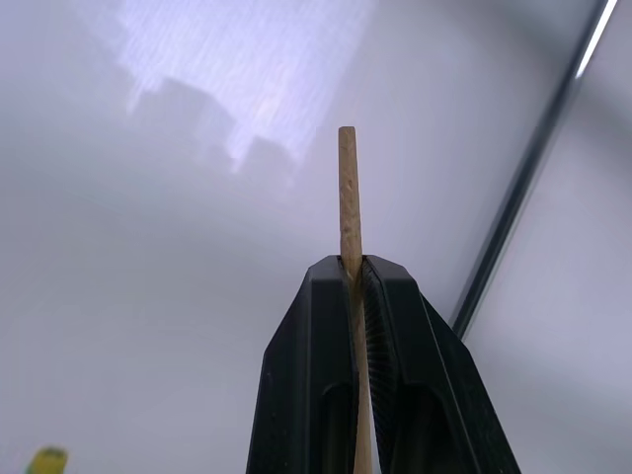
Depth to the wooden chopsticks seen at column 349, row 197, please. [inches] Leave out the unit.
4.2
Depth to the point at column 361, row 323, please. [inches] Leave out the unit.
3.5
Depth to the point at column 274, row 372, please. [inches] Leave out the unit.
2.5
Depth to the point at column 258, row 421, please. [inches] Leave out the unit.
2.4
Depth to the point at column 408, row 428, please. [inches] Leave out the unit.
2.5
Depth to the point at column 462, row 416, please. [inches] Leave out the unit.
2.3
